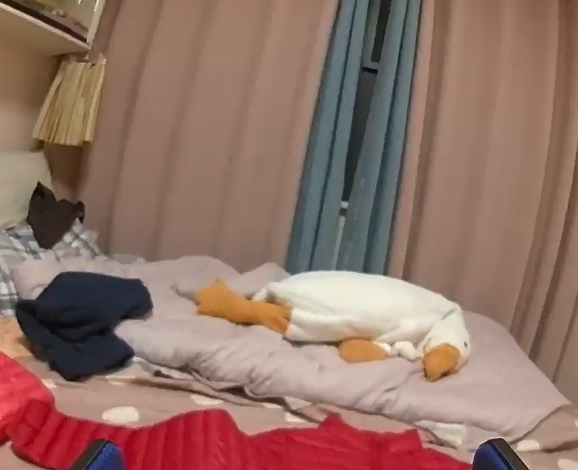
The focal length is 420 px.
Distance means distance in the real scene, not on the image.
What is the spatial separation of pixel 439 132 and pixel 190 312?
1.079m

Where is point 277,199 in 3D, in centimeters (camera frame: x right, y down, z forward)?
(-4.2, -13.6, 158.2)

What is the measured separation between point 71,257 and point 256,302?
2.289ft

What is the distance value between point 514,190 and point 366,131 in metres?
0.607

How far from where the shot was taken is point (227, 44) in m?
1.587

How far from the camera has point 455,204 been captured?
146.0cm

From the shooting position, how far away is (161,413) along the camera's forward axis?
0.654 m

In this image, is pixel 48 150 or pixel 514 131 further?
pixel 48 150

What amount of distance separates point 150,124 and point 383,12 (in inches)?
42.22

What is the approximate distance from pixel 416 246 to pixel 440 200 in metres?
0.193

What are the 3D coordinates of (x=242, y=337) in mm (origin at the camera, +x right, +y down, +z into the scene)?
(-102, 218, 873)

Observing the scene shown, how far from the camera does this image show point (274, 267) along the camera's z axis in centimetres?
132.0

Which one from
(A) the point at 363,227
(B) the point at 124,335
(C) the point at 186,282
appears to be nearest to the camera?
(B) the point at 124,335

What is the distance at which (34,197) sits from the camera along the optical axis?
1281 millimetres

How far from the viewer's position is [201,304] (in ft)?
3.575

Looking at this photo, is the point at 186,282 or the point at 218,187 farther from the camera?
the point at 218,187

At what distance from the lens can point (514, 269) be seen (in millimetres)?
1434

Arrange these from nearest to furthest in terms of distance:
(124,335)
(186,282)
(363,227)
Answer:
(124,335), (186,282), (363,227)

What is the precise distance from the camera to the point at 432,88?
1.475 meters

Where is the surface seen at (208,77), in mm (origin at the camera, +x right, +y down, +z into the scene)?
(-325, -653, 1602)

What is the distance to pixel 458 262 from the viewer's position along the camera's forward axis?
4.813ft

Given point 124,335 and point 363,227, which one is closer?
point 124,335

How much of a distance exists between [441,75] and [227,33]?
86.3 centimetres
